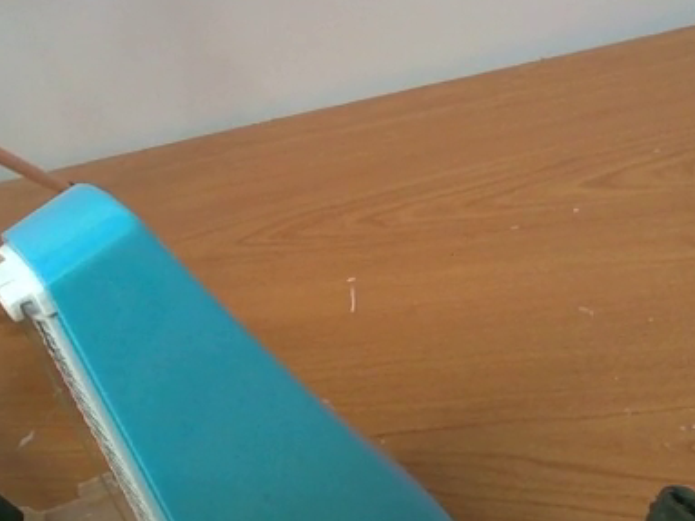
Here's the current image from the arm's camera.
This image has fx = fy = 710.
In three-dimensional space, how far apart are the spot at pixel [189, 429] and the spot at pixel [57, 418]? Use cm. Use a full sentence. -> Taking depth into account, the spot at pixel [189, 429] and the spot at pixel [57, 418] are 30.5 cm apart.
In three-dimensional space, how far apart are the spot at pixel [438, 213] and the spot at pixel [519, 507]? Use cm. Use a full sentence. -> Taking depth into account, the spot at pixel [438, 213] and the spot at pixel [519, 507] are 22.1 cm apart.
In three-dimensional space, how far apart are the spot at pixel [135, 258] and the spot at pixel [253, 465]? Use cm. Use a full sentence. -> Taking depth into account, the spot at pixel [135, 258] and the spot at pixel [253, 465] are 6.0 cm apart.
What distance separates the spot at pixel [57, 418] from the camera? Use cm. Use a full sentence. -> The spot at pixel [57, 418] has a depth from the camera of 42.6 cm.
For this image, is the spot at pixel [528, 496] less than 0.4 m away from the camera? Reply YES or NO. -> YES
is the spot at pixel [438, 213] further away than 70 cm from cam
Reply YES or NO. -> NO
